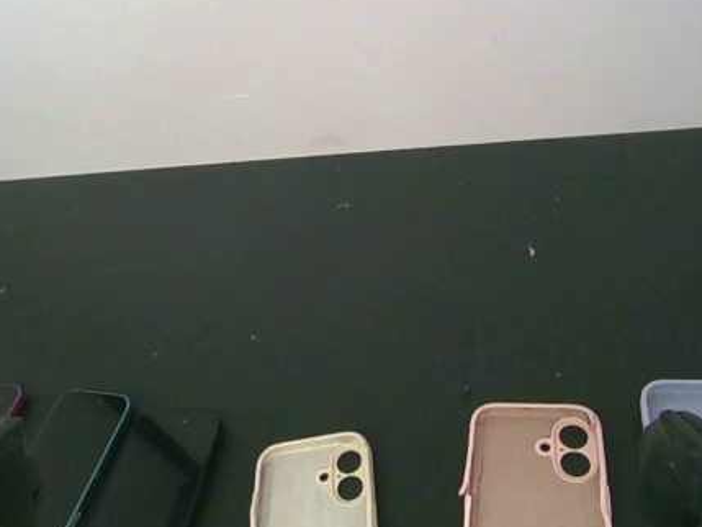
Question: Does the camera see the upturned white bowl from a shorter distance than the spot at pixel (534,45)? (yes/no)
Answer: No upturned white bowl visible

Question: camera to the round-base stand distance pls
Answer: Not in frame

Question: Point to a blue-edged phone.
Answer: (74,488)

